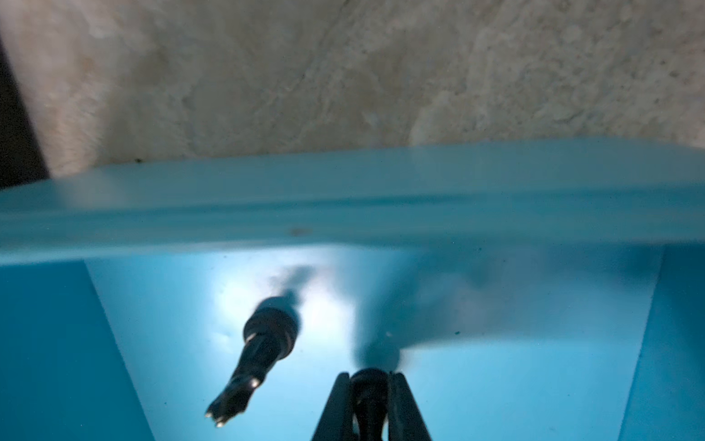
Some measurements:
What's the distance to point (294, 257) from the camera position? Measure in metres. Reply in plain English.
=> I'd estimate 0.099 m.
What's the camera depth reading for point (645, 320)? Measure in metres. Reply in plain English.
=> I'd estimate 0.090 m.
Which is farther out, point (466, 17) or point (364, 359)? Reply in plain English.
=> That's point (364, 359).
